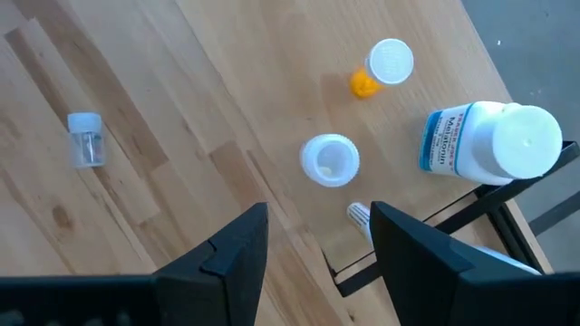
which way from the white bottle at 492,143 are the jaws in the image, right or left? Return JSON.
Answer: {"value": "left"}
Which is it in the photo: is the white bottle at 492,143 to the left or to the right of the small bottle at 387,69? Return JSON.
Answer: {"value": "right"}
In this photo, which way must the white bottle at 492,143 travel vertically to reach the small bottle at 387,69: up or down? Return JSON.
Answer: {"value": "up"}
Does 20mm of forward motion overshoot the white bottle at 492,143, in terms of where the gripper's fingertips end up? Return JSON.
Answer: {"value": false}
